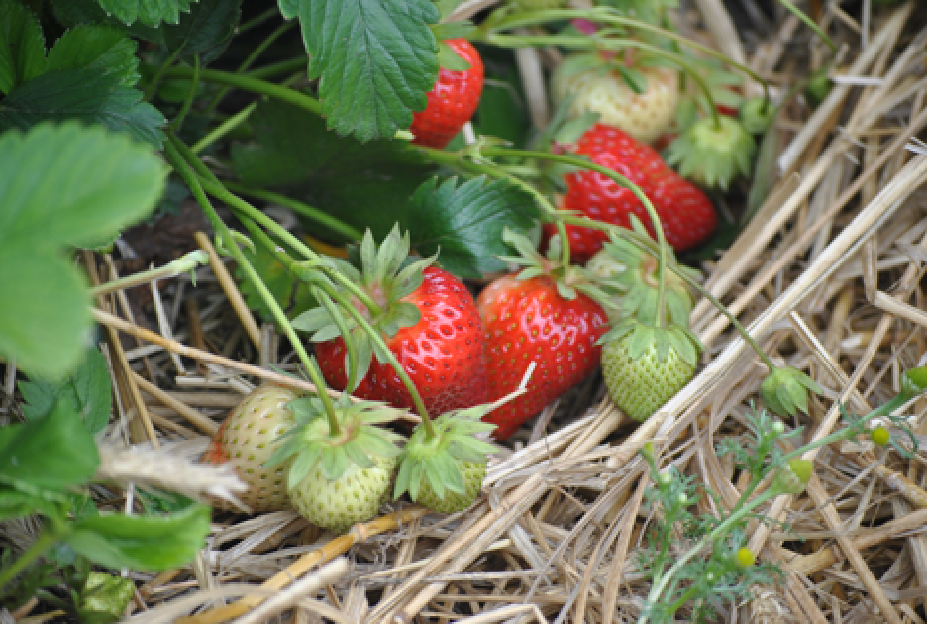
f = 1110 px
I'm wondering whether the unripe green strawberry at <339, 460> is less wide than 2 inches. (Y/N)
Y.
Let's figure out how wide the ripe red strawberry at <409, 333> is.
1.5 inches.
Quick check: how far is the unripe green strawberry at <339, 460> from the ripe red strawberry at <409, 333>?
1.3 inches.
